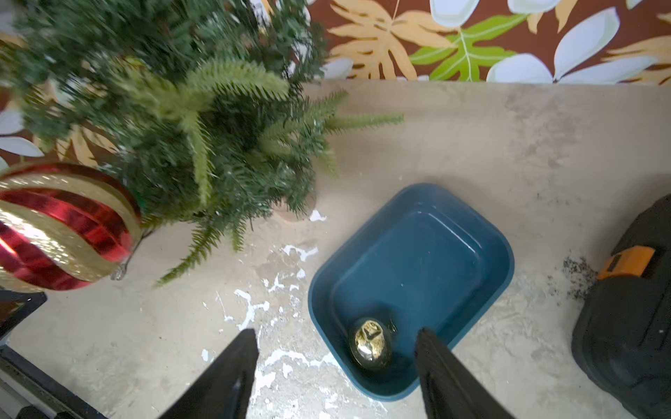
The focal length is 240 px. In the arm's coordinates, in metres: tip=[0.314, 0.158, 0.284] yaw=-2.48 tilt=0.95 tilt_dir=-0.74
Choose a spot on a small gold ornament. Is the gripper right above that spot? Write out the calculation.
Small gold ornament: at (371, 344)
Going straight down, the gripper lands at: (374, 339)
Error right in the image ≈ -0.004 m
Error up in the image ≈ -0.006 m
Image right, in the arm's axes = (cos(yaw), sin(yaw)) = (cos(-2.48), sin(-2.48)) = (-0.789, -0.614)
Image up, in the arm's axes = (-sin(yaw), cos(yaw)) = (0.614, -0.789)
Move = error right · image right + error up · image up = -0.004 · (-0.789, -0.614) + (-0.006) · (0.614, -0.789) = (-0.001, 0.007) m
New position = tip + move = (0.314, 0.158) + (-0.001, 0.007) = (0.313, 0.165) m
Distance to move = √((-0.001)² + 0.007²) = 0.007 m
Lined up (within 0.02 m)? 0.007 < 0.02, so yes
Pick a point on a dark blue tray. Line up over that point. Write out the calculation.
Dark blue tray: at (417, 253)
Going straight down, the gripper lands at: (374, 339)
Error right in the image ≈ 0.070 m
Error up in the image ≈ 0.109 m
Image right, in the arm's axes = (cos(yaw), sin(yaw)) = (cos(-2.48), sin(-2.48)) = (-0.789, -0.614)
Image up, in the arm's axes = (-sin(yaw), cos(yaw)) = (0.614, -0.789)
Move = error right · image right + error up · image up = 0.070 · (-0.789, -0.614) + 0.109 · (0.614, -0.789) = (0.012, -0.129) m
New position = tip + move = (0.314, 0.158) + (0.012, -0.129) = (0.326, 0.029) m
Distance to move = √(0.012² + (-0.129)²) = 0.130 m
Already lined up (within 0.02 m)? 0.130 ≥ 0.02, so no
